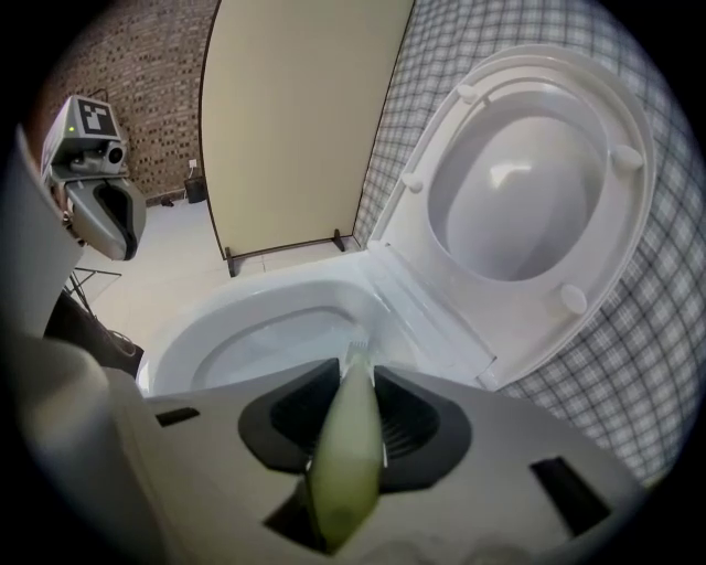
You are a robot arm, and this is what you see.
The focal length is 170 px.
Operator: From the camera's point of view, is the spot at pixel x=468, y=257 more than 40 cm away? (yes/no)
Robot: No.
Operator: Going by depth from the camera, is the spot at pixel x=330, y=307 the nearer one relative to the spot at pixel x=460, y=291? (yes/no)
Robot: No.
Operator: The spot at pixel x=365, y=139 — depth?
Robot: Around 78.3 cm.
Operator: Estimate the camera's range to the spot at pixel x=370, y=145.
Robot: Around 81.8 cm.
